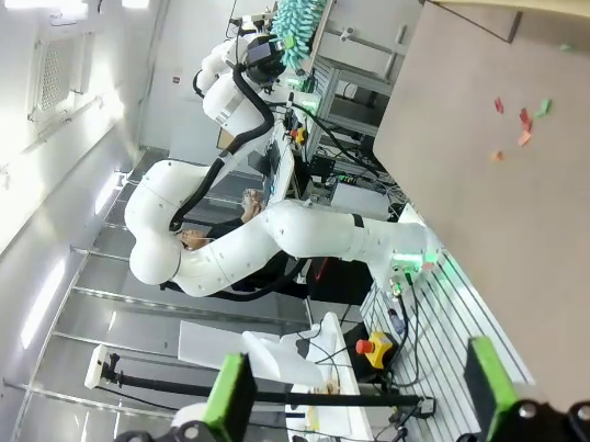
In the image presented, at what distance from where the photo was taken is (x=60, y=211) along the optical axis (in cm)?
331.8

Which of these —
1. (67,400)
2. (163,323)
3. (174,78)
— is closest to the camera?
(67,400)

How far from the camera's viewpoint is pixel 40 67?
7.319 ft

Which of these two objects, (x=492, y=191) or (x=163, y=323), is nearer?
(x=492, y=191)

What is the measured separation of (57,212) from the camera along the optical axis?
324.2 cm

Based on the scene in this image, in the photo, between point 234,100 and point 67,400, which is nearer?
point 234,100

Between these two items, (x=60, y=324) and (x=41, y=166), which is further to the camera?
(x=60, y=324)

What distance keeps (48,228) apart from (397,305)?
126.46 inches

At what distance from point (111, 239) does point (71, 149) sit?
1370mm

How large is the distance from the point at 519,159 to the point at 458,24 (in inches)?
14.06

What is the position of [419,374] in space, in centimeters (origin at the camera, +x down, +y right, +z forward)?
(35.4, 28.9, 84.7)

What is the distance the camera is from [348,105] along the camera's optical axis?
2.40 metres

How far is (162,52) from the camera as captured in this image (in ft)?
17.21

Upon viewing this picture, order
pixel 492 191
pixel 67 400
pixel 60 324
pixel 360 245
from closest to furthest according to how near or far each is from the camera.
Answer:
1. pixel 492 191
2. pixel 360 245
3. pixel 67 400
4. pixel 60 324

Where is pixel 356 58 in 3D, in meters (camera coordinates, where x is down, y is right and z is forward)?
(-1.293, 0.484, 2.971)

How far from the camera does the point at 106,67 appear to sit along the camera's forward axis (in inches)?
144.52

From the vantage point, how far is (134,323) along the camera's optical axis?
11.179 feet

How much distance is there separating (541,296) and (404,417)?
0.45m

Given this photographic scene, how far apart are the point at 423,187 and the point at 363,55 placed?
2546 mm

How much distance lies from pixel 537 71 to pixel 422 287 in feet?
1.90

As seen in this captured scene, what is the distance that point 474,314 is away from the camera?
2.361 ft

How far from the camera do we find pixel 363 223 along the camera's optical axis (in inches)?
35.89

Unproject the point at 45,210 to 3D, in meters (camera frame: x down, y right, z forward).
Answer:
(-0.119, -2.143, 2.972)
